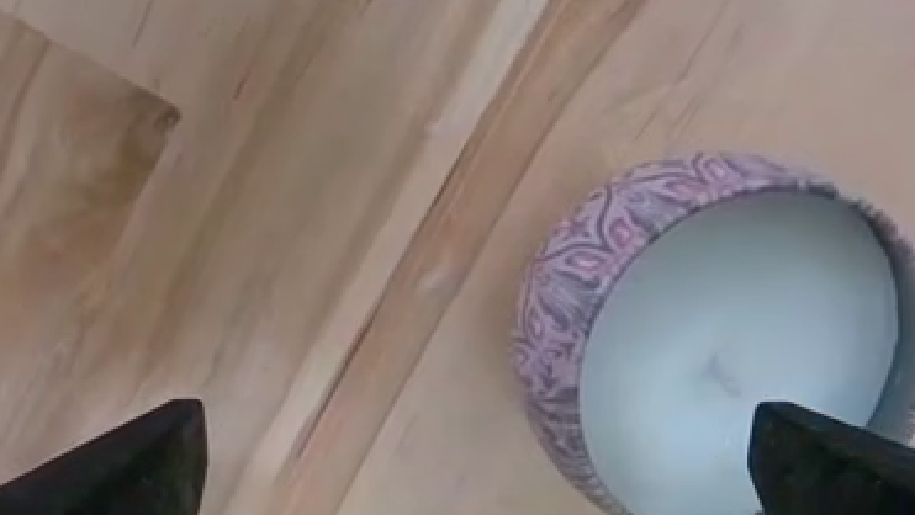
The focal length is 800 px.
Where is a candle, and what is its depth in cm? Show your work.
Pixel: (748, 319)
Edges: (595, 467), (875, 237)
Size in the image = sqrt((875 - 595)**2 + (467 - 237)**2) = 362 px
Physical size ~ 5.5 cm
Depth = focal length * physical size / size in the image = 800 * 5.5 / 362 = 12.2 cm
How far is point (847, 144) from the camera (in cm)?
15.3
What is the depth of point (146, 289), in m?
0.141
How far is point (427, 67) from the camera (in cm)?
13.8
